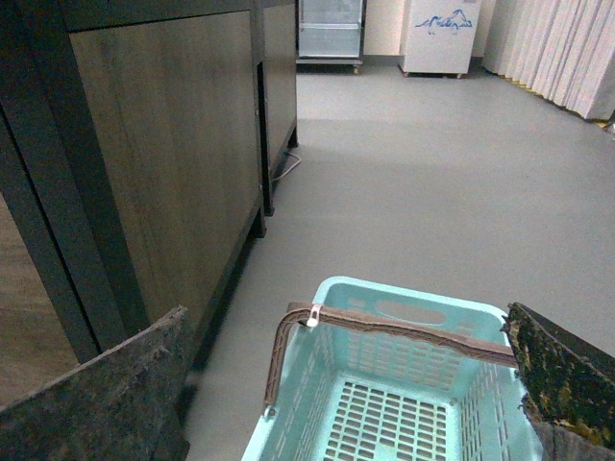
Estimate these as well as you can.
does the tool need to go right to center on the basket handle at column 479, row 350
Yes.
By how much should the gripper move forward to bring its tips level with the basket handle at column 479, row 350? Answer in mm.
179 mm.
